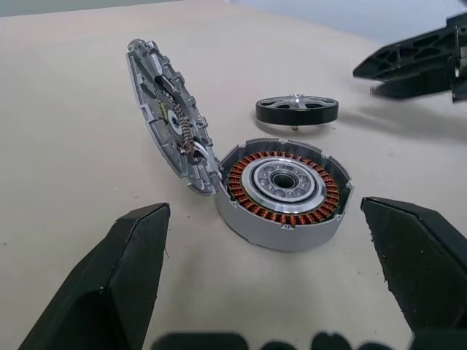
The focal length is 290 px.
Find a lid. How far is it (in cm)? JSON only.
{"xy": [177, 127], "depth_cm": 13.6}
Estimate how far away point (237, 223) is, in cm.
15.9
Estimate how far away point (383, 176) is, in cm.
21.9
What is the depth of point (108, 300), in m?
0.059
